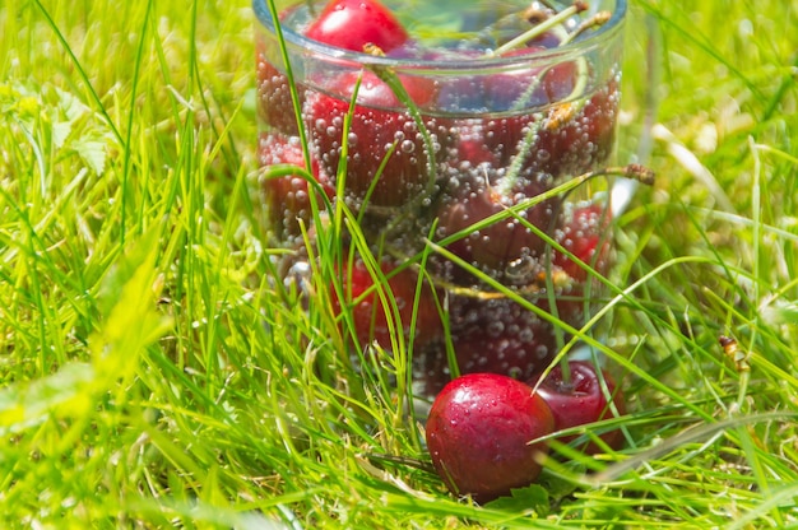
* **camera-to-dark red cherry at <375, 138> distance:** 0.29 metres
* **camera-to-surface at <575, 282> distance:** 0.32 metres
* **camera-to-surface at <488, 447> distance:** 0.28 metres
* **camera-to-surface at <451, 217> distance:** 0.30 metres
* **camera-to-surface at <84, 226> distance:** 0.33 metres
* **point-to-point distance the dark red cherry at <375, 138>–the surface at <84, 226>:** 0.07 metres
